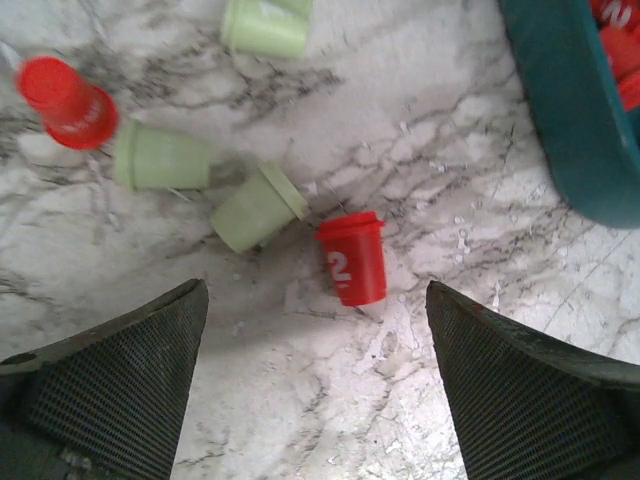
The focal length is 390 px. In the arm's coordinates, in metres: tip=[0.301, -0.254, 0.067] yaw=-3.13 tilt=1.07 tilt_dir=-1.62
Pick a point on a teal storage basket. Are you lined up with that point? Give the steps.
Teal storage basket: at (581, 119)
Going straight down, the gripper lands at: (295, 296)
Error right in the image ≈ 0.140 m
Error up in the image ≈ 0.086 m
Image right, in the arm's axes = (cos(yaw), sin(yaw)) = (cos(-3.13), sin(-3.13)) = (-1.000, -0.012)
Image up, in the arm's axes = (-sin(yaw), cos(yaw)) = (0.012, -1.000)
Move = error right × image right + error up × image up = 0.140 × (-1.000, -0.012) + 0.086 × (0.012, -1.000) = (-0.139, -0.088) m
Target = tip + move = (0.301, -0.254) + (-0.139, -0.088) = (0.162, -0.342) m
Length of the move = √((-0.139)² + (-0.088)²) = 0.165 m
Lined up (within 0.02 m)? 0.165 ≥ 0.02, so no
